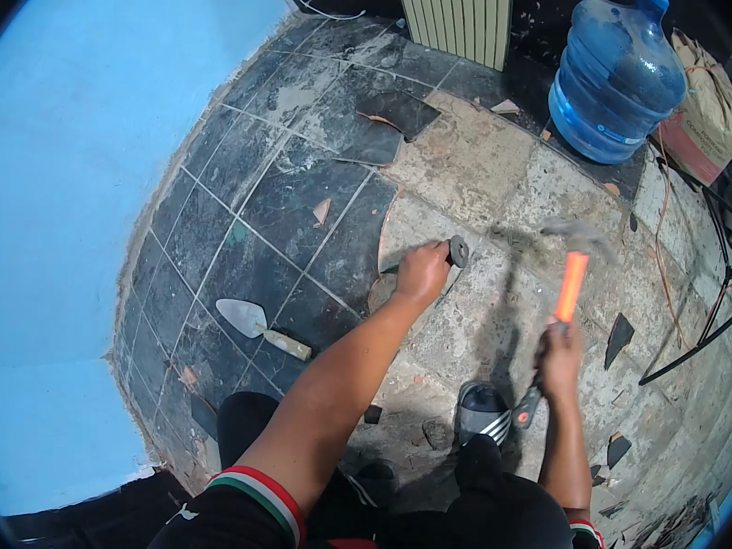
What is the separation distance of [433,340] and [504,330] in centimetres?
15.9

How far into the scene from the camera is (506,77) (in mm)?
568

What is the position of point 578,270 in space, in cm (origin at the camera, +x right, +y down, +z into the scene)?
(32.4, -0.7, 34.3)

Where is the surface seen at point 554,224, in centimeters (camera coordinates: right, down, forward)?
(29.5, -8.0, 36.6)

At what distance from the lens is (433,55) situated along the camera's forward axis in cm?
63.5

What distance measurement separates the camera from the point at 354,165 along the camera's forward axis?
0.681 meters

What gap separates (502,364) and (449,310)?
0.565 ft

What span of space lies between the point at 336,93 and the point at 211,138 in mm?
543

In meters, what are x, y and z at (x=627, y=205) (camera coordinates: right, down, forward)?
(0.658, -0.176, 0.463)

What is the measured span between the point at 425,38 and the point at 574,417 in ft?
3.218

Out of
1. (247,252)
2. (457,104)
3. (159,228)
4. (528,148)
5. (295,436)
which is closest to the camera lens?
(295,436)

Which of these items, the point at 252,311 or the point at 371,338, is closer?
the point at 371,338

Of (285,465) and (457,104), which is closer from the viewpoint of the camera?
(285,465)

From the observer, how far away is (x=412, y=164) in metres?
0.639

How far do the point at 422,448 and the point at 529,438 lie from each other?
261 mm

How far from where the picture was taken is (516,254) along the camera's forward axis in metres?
0.553

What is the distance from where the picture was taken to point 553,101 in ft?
1.574

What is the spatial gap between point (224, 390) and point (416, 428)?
584mm

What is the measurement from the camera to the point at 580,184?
51.1 centimetres

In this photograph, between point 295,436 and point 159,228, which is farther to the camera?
point 159,228

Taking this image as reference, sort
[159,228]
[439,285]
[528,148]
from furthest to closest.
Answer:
[159,228], [528,148], [439,285]

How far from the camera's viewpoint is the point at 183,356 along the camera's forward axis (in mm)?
818

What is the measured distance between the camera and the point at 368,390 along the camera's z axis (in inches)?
13.54
